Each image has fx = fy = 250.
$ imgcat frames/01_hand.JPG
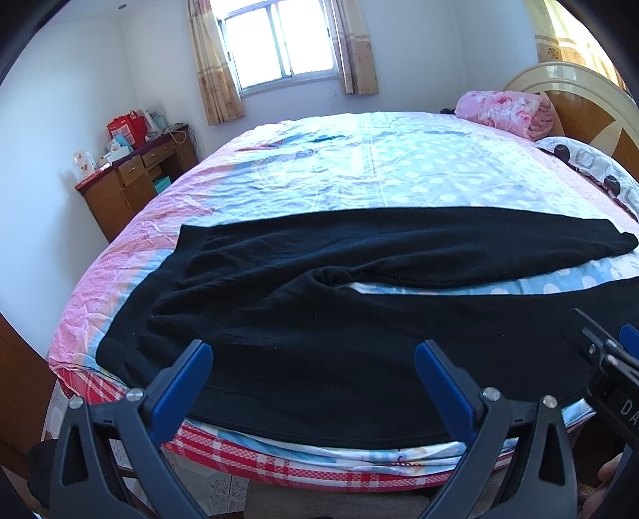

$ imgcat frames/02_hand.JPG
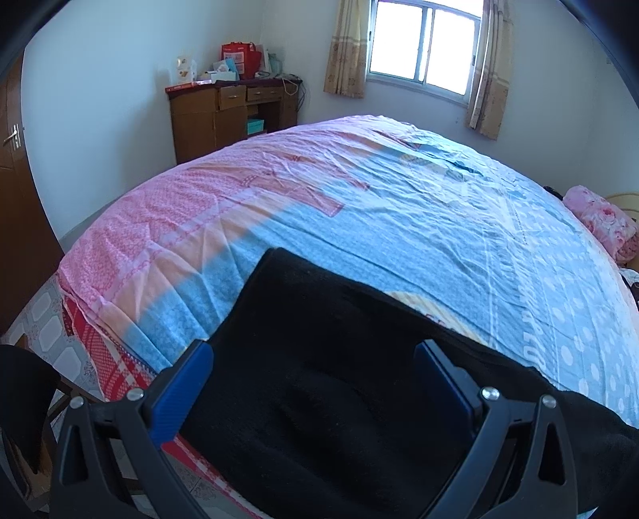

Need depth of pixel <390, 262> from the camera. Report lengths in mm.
approx. 236mm
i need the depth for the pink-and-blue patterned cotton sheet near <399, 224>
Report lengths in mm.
approx. 299mm
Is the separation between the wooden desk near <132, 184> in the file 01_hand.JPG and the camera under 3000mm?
yes
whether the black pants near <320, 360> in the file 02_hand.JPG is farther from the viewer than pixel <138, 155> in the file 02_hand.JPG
no
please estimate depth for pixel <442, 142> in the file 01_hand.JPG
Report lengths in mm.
approx. 611mm
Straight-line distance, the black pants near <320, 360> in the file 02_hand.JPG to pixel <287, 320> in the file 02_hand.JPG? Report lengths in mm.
approx. 29mm
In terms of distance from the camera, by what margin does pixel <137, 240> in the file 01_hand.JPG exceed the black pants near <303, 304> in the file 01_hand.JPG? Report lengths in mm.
approx. 183mm
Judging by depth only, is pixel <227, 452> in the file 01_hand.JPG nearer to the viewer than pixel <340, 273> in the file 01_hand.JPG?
yes
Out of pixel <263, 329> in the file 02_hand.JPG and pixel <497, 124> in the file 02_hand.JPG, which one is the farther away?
pixel <497, 124> in the file 02_hand.JPG
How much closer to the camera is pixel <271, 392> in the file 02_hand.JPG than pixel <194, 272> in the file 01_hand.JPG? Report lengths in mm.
178mm
